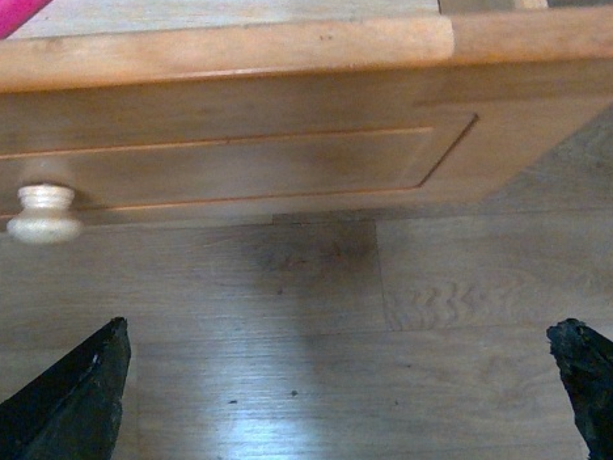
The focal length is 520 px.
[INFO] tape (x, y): no tape visible
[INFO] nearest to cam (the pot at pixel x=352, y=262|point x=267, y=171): pot not visible
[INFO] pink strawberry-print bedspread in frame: false
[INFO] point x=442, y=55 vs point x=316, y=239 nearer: point x=442, y=55
